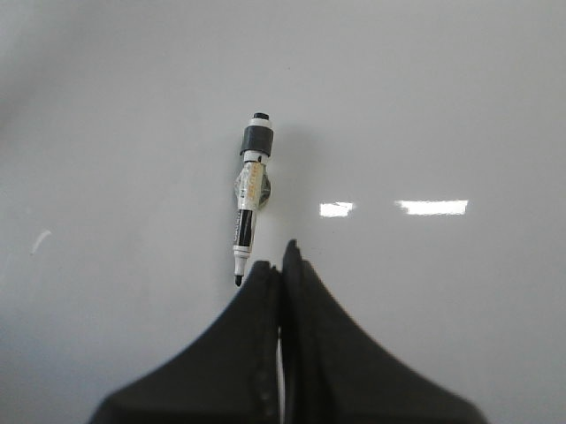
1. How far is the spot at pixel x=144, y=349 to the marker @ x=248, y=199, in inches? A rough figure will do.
6 inches
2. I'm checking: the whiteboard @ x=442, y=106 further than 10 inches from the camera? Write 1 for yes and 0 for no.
1
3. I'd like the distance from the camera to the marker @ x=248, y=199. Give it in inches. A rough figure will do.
13 inches
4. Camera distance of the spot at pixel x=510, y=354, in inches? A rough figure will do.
14 inches
